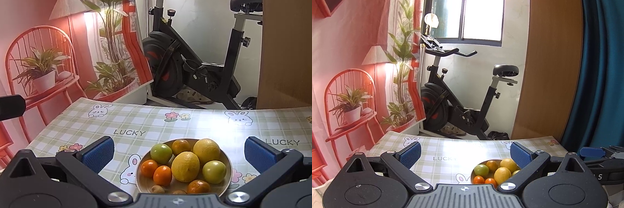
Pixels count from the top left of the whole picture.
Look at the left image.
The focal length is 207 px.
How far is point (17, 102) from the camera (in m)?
0.14
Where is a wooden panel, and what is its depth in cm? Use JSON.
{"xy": [306, 10], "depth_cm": 48.7}
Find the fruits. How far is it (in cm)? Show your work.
Position in the image: (185, 166)
Edges: (171, 167), (200, 167)
Apparent size = 200 - 171 = 29 px
Real size ≈ 5.4 cm
Distance from the camera = focal length · real size / apparent size = 207 · 5.4 / 29 = 38.5 cm
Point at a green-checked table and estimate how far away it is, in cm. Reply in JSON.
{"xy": [207, 123], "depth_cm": 55.4}
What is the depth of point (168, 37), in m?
1.29
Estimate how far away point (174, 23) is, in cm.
155.5
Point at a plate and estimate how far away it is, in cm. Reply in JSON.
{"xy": [228, 177], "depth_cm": 35.9}
